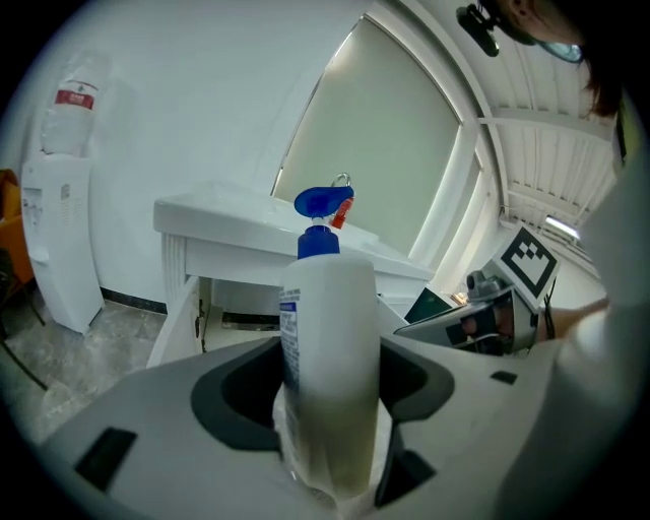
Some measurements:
Is the spot at (322,398) nearer the camera than the spot at (278,202), or is it the reverse? Use a full sentence.
Checking the spot at (322,398) against the spot at (278,202), the one with less depth is the spot at (322,398).
farther from camera: the spot at (193,314) or the spot at (322,230)? Use a full sentence.
In terms of distance to the camera, between the spot at (193,314) and the spot at (322,230) the larger belongs to the spot at (193,314).
Is distance camera to the spot at (331,206) smaller than 8 cm?
No
how far away is the spot at (301,296) from the camera in this shot
Roughly is fine. Use a full sentence.
In camera coordinates, the spot at (301,296) has a depth of 9 cm.
i need the depth for the spot at (332,344)
Roughly is fine. Use a full sentence.
From where the picture was taken, the spot at (332,344) is about 7 cm away.
